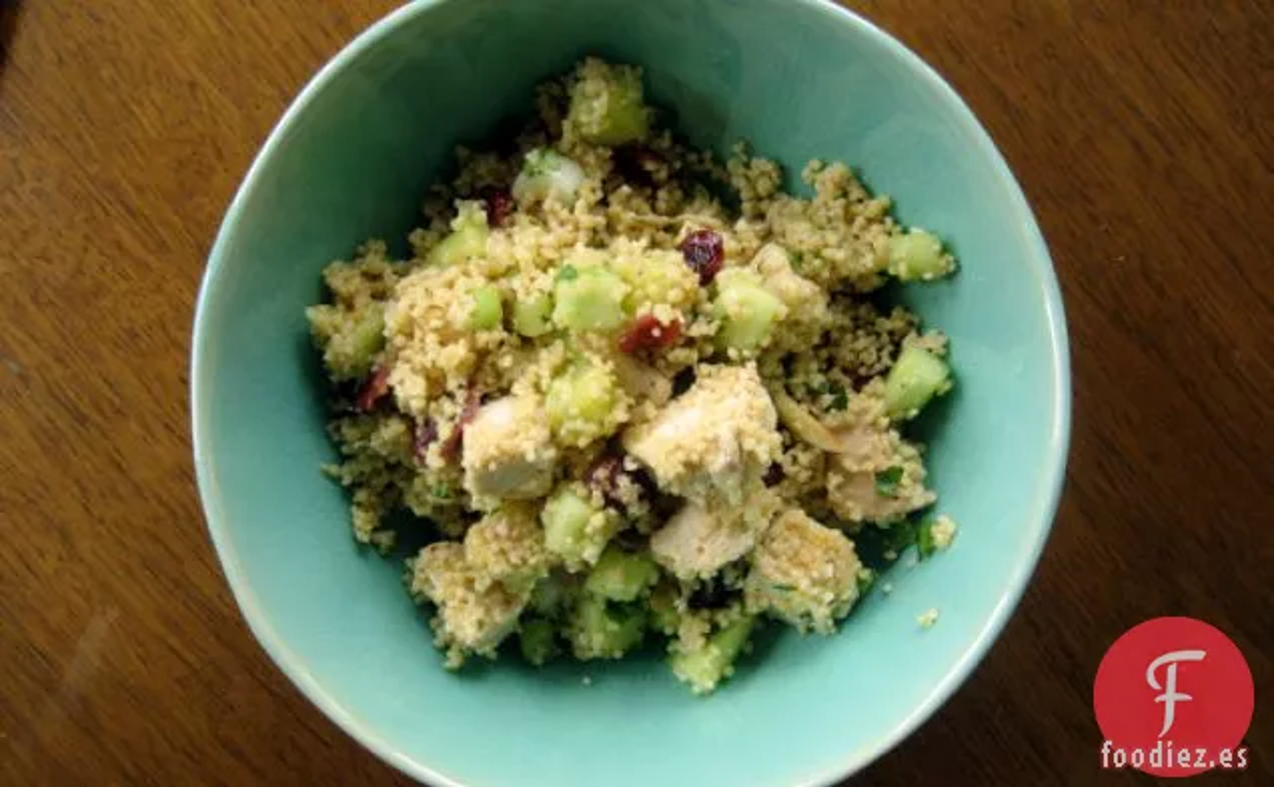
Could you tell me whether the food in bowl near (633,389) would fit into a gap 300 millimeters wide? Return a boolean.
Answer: true
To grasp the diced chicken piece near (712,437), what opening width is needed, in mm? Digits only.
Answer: 21
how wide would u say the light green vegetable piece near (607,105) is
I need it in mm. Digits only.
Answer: 16
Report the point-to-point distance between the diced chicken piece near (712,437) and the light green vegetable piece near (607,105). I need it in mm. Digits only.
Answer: 76
